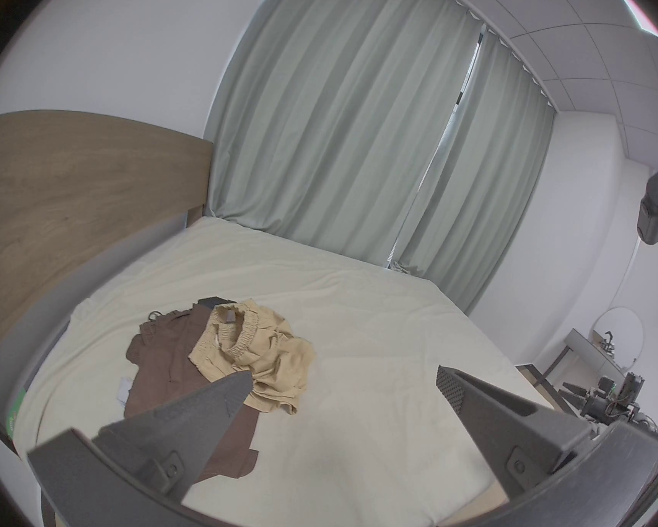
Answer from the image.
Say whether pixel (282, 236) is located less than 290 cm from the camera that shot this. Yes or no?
yes

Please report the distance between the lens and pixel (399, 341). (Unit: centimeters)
73

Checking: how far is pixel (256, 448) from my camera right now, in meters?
0.27

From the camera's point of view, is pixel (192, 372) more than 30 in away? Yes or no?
no

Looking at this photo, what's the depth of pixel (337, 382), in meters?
0.48

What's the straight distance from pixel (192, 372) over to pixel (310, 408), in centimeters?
27

